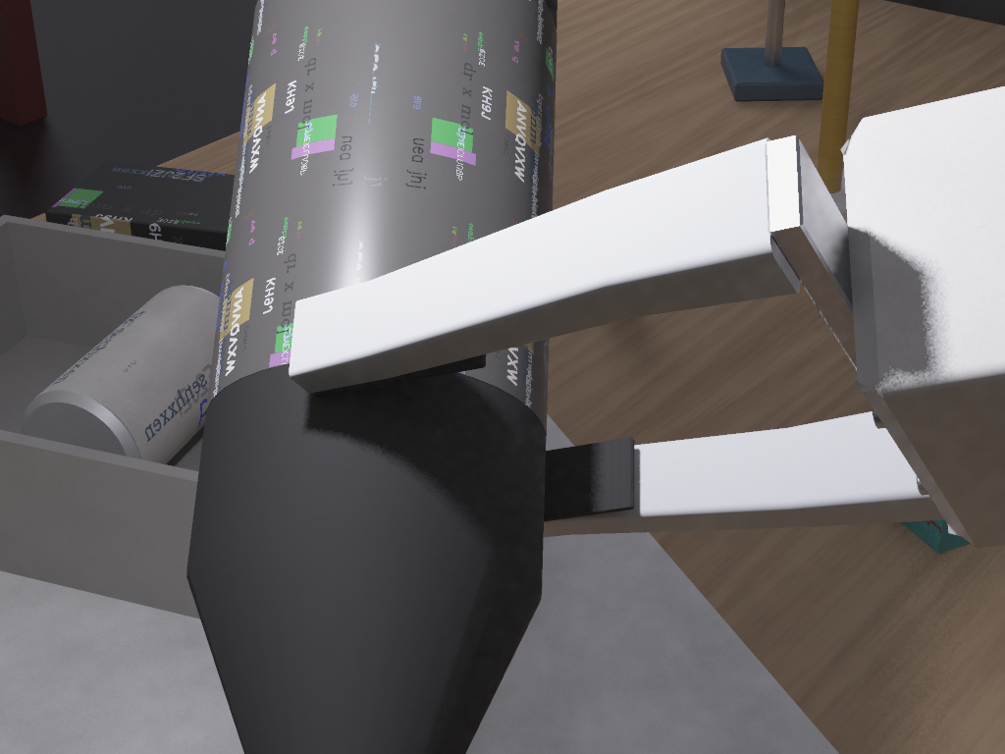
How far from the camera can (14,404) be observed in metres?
0.924

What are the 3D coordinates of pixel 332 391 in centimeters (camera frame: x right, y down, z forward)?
(-3.4, 0.3, 34.5)

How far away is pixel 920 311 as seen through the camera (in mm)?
295

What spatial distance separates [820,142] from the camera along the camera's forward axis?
1109 millimetres

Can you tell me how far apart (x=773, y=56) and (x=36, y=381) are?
64.4 centimetres

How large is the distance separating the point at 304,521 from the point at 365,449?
0.019 metres

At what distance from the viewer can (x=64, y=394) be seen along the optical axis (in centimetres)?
80.7

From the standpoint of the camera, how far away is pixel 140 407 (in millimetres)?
817

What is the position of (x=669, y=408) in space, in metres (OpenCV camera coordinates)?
(0.089, 0.017, 0.920)

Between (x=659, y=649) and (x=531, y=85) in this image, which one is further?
(x=659, y=649)

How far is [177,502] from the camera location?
739 mm

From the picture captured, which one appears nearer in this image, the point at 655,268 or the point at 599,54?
the point at 655,268

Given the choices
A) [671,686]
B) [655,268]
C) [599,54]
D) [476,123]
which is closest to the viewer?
[655,268]

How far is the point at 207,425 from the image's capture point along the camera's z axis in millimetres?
371

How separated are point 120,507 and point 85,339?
0.808 ft

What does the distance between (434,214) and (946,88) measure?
3.388ft

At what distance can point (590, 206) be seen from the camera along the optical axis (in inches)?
12.16

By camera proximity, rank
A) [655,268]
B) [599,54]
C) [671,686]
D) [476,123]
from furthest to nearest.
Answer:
1. [599,54]
2. [671,686]
3. [476,123]
4. [655,268]

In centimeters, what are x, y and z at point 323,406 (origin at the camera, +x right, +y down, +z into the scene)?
(-3.6, 0.6, 34.8)

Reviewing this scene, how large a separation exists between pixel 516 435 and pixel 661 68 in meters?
1.043

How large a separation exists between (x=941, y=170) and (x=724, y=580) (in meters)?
0.503

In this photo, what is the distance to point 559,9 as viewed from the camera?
1494 mm
